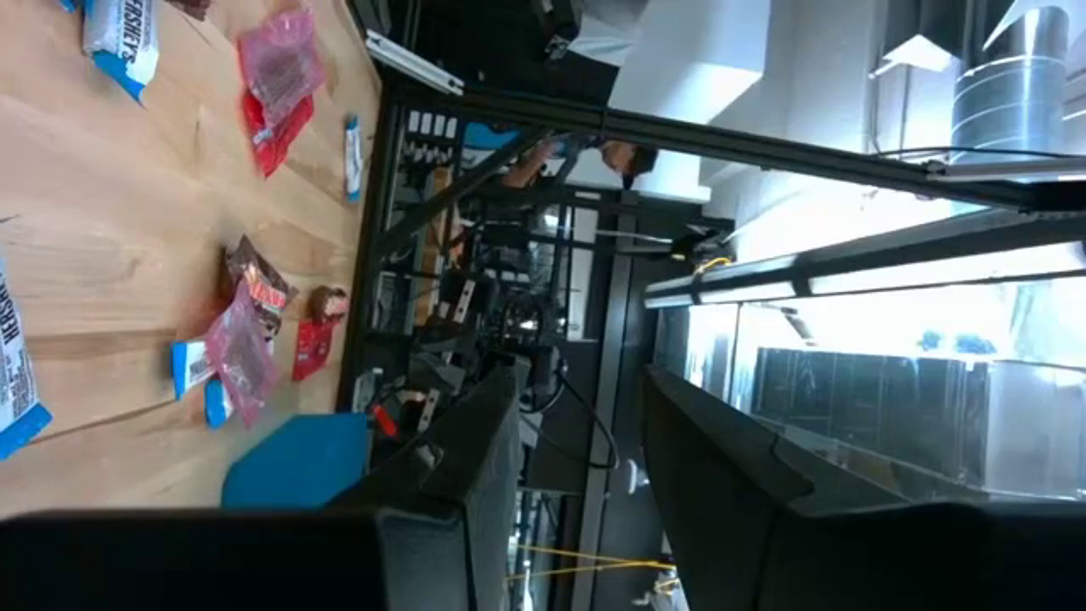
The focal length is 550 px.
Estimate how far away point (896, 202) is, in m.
2.319
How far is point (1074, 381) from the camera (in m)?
1.459
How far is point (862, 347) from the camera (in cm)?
218.2
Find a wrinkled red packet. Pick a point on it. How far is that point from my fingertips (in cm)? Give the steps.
Where the fingertips would meet: pixel (594, 397), depth ≈ 10.9 cm
Wrinkled red packet: pixel (314, 333), depth ≈ 57.4 cm
Forward = object depth - fingertip depth = 57.4 - 10.9 = 46.5 cm
Right of the fingertips ≈ -24.6 cm
Down from the fingertips ≈ 1.3 cm
Total distance = √(forward² + right² + down²) = √(46.5² + (-24.6)² + 1.3²) = 52.6 cm
